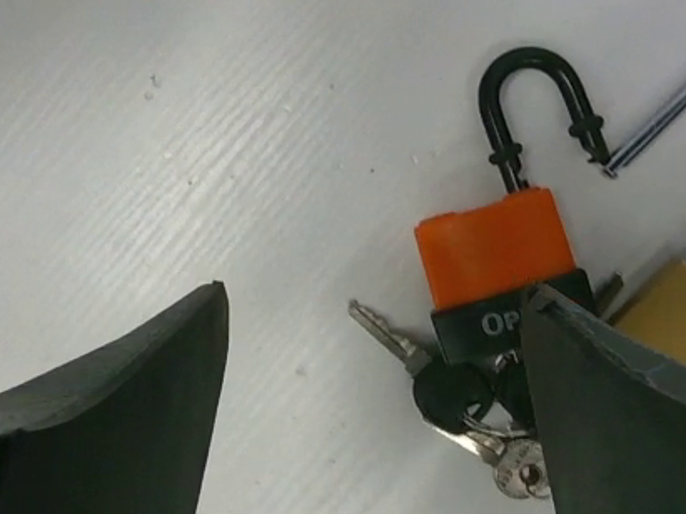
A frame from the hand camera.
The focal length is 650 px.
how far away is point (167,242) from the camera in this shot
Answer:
215 mm
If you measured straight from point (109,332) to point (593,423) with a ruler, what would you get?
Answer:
168 mm
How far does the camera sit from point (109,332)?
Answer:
221 mm
